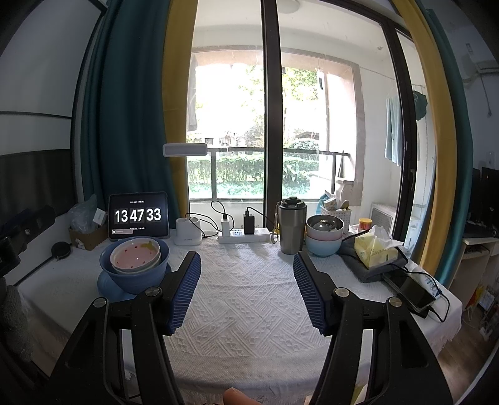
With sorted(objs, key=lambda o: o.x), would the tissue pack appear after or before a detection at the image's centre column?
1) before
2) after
2) after
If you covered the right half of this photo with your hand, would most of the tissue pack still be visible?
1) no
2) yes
1) no
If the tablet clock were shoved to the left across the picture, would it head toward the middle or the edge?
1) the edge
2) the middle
1) the edge
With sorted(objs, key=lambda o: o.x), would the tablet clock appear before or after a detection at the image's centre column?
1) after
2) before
2) before
